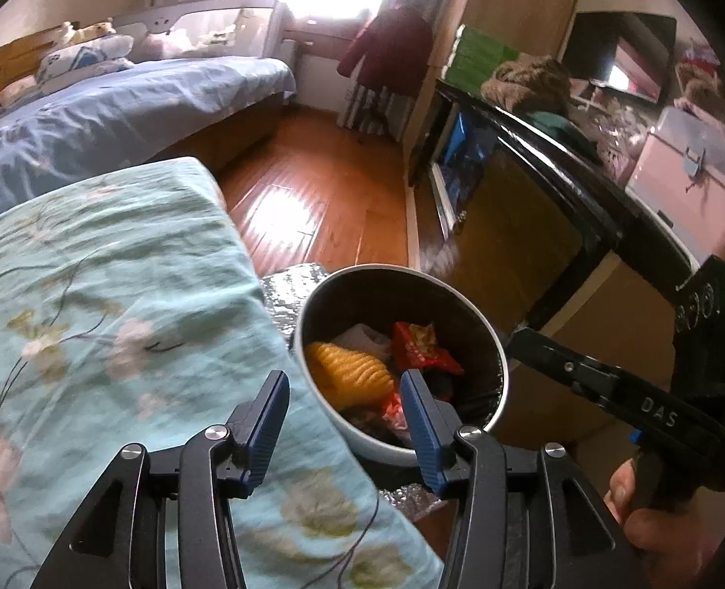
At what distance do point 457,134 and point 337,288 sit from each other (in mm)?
879

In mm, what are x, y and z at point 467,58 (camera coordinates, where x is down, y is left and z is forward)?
(-1119, -522, 1031)

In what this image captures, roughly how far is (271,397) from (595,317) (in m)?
0.355

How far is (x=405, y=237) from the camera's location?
1.227 metres

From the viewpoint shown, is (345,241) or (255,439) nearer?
(255,439)

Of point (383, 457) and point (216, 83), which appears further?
point (216, 83)

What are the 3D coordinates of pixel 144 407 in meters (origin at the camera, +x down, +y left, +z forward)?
(0.061, 0.116, 0.120)

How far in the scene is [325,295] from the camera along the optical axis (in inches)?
10.98

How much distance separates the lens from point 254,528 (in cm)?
10.0

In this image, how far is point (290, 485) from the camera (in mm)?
122

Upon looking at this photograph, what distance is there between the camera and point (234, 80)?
0.858 metres

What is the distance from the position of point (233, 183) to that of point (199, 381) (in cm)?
124.9

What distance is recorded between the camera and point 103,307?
0.146 meters

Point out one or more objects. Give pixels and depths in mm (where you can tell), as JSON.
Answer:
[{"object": "teal floral cloth", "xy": [113, 297], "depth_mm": 154}, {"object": "blue cover", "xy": [113, 108]}, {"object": "red snack wrapper", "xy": [421, 346], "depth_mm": 307}, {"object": "small red-and-white wrapper", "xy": [395, 413]}, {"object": "round trash bin", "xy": [381, 268], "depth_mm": 313}, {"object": "black-framed cabinet", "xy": [550, 175], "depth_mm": 329}]

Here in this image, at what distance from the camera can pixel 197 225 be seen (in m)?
0.221

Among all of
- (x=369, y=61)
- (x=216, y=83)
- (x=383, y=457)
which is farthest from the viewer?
(x=369, y=61)

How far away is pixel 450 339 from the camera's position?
1.078ft

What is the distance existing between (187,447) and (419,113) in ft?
6.593
